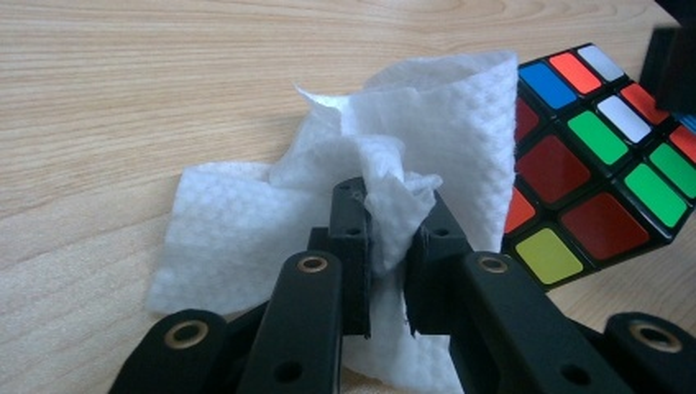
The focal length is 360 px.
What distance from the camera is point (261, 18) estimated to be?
159 mm

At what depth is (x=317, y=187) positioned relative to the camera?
0.10 metres

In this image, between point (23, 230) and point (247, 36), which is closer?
point (23, 230)

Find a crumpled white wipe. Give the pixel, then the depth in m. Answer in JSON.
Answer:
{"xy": [248, 238], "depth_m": 0.093}

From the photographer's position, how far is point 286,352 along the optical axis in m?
0.05

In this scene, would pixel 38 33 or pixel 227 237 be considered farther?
pixel 38 33

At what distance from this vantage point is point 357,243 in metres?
0.07

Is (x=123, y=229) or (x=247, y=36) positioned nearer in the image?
(x=123, y=229)

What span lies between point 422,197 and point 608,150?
6.3 cm

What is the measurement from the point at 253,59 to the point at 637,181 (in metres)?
0.14

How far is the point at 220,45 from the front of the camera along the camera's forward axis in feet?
0.47

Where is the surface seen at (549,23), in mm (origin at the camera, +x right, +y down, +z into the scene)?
(149, -129, 262)

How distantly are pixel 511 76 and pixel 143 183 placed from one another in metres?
0.10

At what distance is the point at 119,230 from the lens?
9.6 centimetres

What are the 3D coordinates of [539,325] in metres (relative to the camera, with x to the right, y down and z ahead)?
(0.029, 0.019, 0.053)

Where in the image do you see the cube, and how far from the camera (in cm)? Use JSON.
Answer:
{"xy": [599, 164], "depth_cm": 10.0}

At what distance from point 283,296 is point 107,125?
0.09 metres

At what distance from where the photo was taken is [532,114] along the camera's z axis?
0.354 ft

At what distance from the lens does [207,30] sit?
14.4 cm
